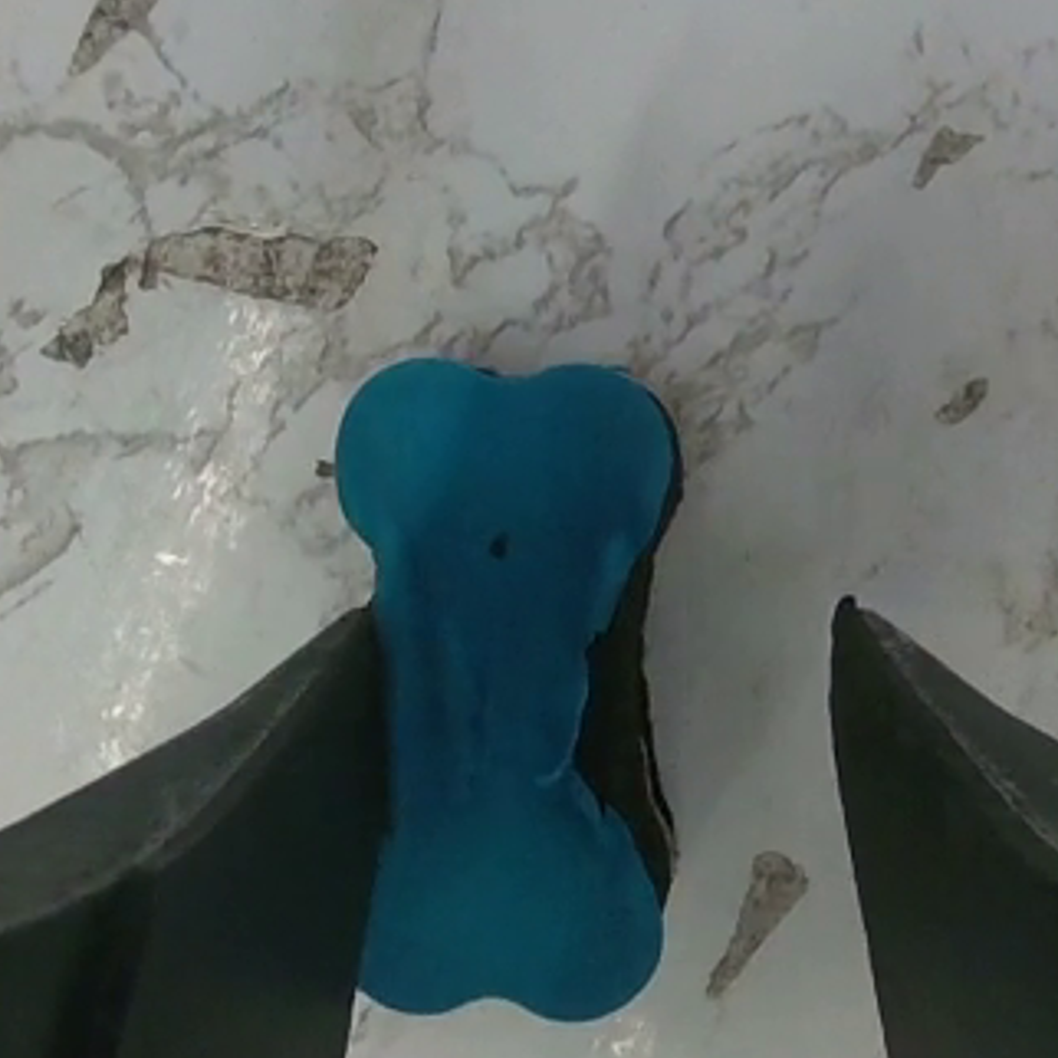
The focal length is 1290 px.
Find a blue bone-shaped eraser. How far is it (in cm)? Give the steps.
Location: (507, 691)
Edge pixels: (495, 995), (511, 374)
Apparent size = sqrt((511 - 495)^2 + (995 - 374)^2) = 621 px
Real size: about 7.0 cm
Distance = focal length * real size / apparent size = 1290 * 7.0 / 621 = 14.5 cm
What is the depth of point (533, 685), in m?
0.139
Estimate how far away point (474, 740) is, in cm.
13.9
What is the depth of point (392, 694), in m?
0.139
